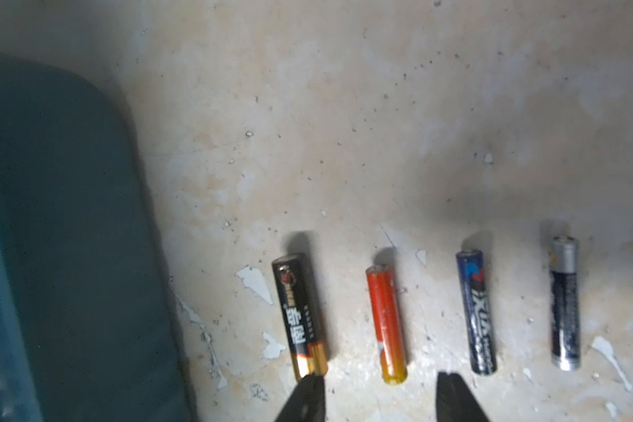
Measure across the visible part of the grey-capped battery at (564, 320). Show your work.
Real size ≈ 4.4 cm
Opposite edges: (563, 235), (566, 370)
Size in the image = √((566 − 563)² + (370 − 235)²) = 135 px
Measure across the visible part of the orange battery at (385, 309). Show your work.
Real size ≈ 4.4 cm
Opposite edges: (378, 265), (397, 384)
Size in the image = √((397 − 378)² + (384 − 265)²) = 121 px
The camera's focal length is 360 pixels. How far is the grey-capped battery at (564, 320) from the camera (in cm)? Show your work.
Depth = focal length × real size / size in the image = 360 × 4.4 / 135 = 11.7 cm
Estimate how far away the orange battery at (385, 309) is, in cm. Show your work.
Depth = focal length × real size / size in the image = 360 × 4.4 / 121 = 13.1 cm
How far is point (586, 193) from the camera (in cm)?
12.5
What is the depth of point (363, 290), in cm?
15.0
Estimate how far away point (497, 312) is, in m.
0.137
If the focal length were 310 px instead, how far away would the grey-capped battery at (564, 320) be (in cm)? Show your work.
Depth = focal length × real size / size in the image = 310 × 4.4 / 135 = 10.1 cm
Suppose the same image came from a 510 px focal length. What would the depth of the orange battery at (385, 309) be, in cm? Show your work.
Depth = focal length × real size / size in the image = 510 × 4.4 / 121 = 18.5 cm
